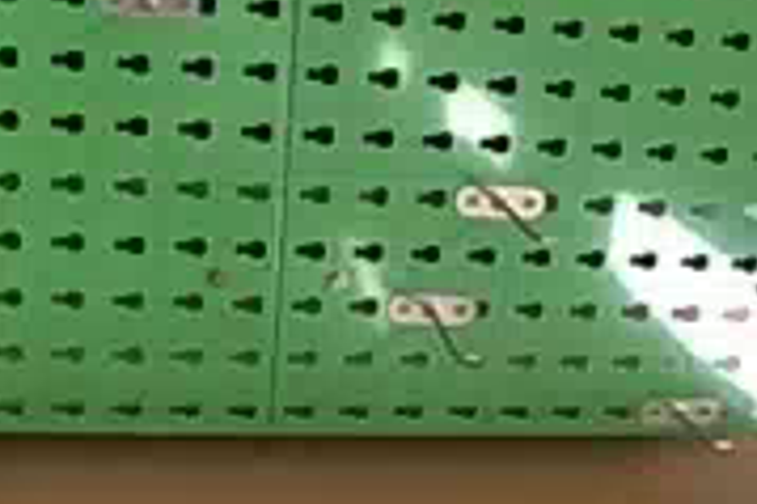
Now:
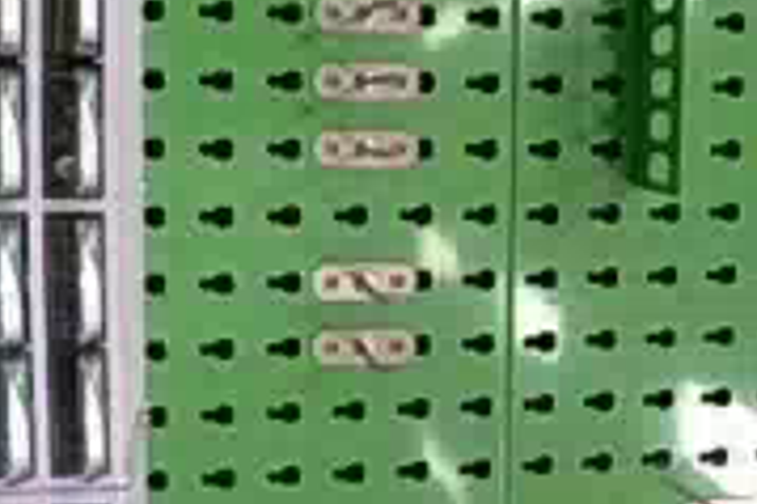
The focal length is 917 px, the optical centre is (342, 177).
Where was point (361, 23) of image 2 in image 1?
out of view
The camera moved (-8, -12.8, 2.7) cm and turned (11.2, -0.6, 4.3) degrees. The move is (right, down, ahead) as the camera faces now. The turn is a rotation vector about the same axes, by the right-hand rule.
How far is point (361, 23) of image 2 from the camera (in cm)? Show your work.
Match in image 1: out of view, so can't triangulate
Depth ≈ 75.2 cm
